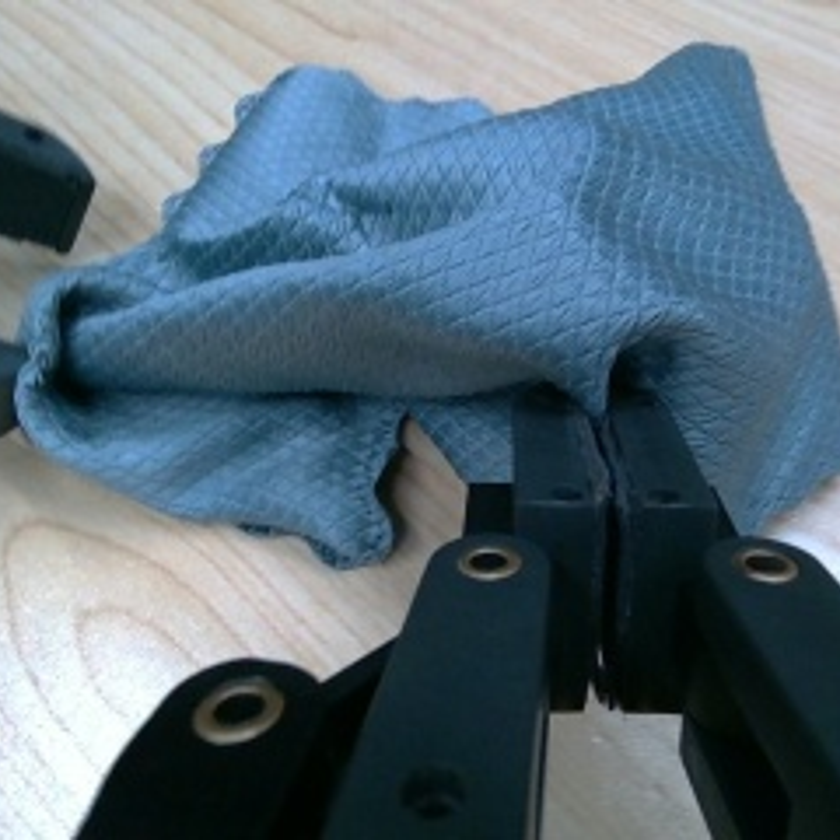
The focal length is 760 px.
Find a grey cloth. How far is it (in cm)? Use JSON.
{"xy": [421, 253], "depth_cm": 8.6}
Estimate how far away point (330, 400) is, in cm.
11.3
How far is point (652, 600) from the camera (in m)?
0.076
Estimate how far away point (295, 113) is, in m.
0.152
